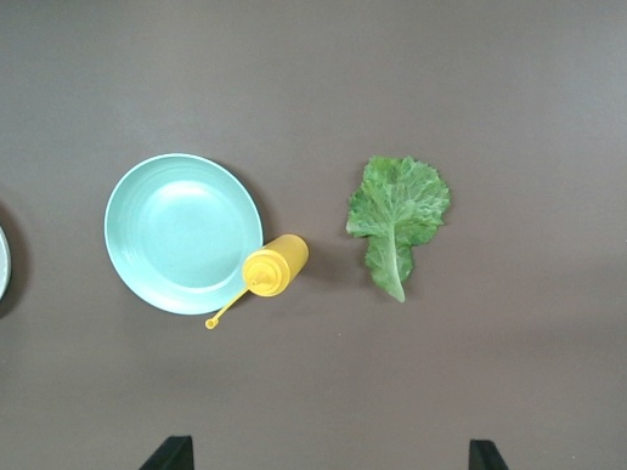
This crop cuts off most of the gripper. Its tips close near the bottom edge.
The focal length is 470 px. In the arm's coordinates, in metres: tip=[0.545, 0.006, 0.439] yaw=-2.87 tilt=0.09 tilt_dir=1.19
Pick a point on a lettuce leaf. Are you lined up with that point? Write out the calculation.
Lettuce leaf: at (400, 203)
Going straight down, the gripper lands at: (372, 263)
Error right in the picture: about 0.035 m
Error up in the picture: about 0.073 m
Picture right, in the arm's axes = (cos(yaw), sin(yaw)) = (cos(-2.87), sin(-2.87)) = (-0.963, -0.268)
Picture up, in the arm's axes = (-sin(yaw), cos(yaw)) = (0.268, -0.963)
Move = error right * picture right + error up * picture up = 0.035 * (-0.963, -0.268) + 0.073 * (0.268, -0.963) = (-0.014, -0.080) m
New position = tip + move = (0.545, 0.006) + (-0.014, -0.080) = (0.531, -0.074) m
Distance to move = sqrt((-0.014)^2 + (-0.080)^2) = 0.081 m
Lined up (within 0.02 m)? 0.081 >= 0.02, so no
